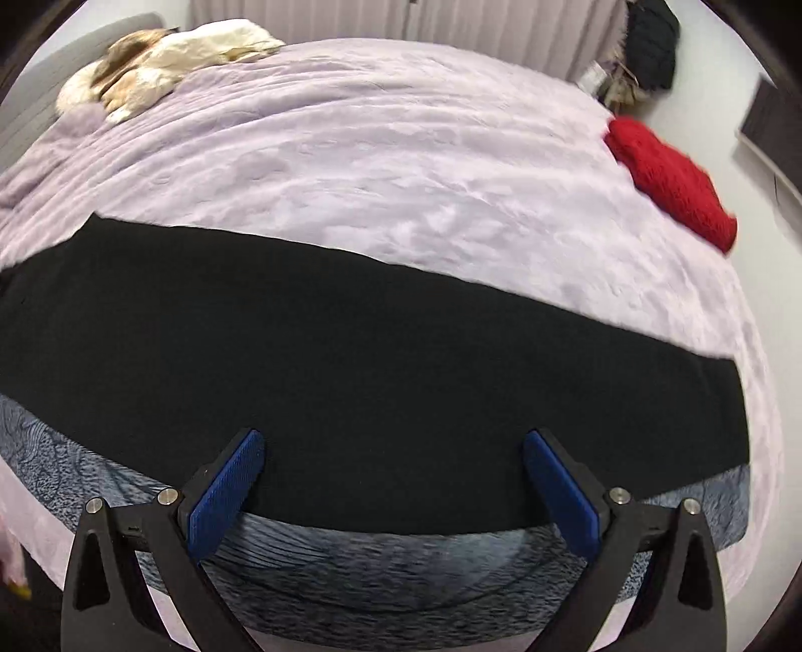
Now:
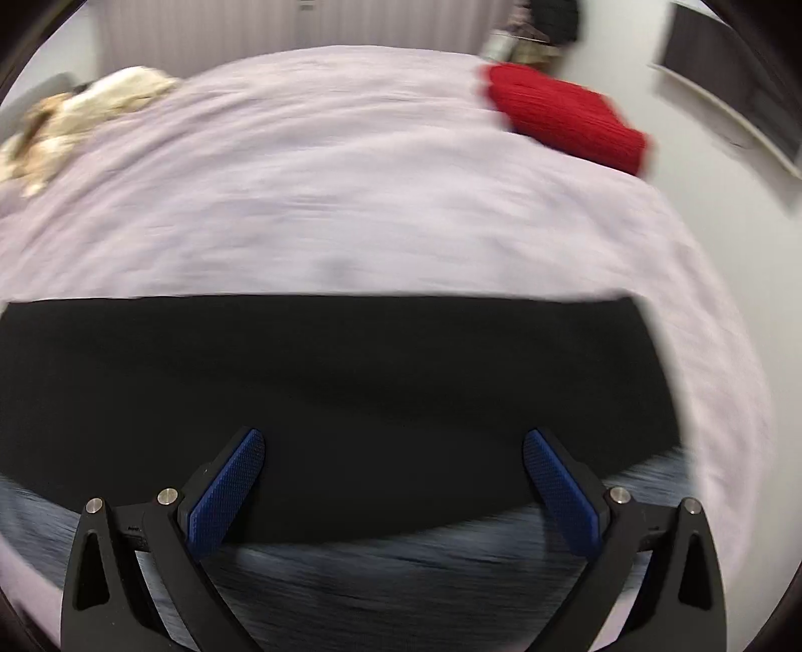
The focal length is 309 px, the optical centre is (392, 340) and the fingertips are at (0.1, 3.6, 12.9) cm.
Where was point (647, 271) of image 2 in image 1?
[728, 340]
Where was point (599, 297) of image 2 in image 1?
[718, 355]
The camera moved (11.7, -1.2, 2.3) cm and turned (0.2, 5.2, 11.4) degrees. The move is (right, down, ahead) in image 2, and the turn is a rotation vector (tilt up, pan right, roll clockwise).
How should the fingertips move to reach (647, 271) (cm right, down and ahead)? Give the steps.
Same point in image 1: (728, 340)
Lens distortion: too large to triangulate
Depth ≈ 16.9 cm
Right of the camera ≈ 19.3 cm
Down from the camera ≈ -5.2 cm
Offset = (right, down, depth) − fingertips = (19.3, -5.2, 16.9) − (0.1, 3.6, 12.9) = (19.2, -8.8, 4.0) cm
Between the fingers? no
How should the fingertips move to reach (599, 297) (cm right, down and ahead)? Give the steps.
Same point in image 1: (718, 355)
Lens distortion: too large to triangulate
Depth ≈ 15.3 cm
Right of the camera ≈ 12.3 cm
Down from the camera ≈ -2.5 cm
Offset = (right, down, depth) − fingertips = (12.3, -2.5, 15.3) − (0.1, 3.6, 12.9) = (12.2, -6.1, 2.4) cm
Between the fingers? no
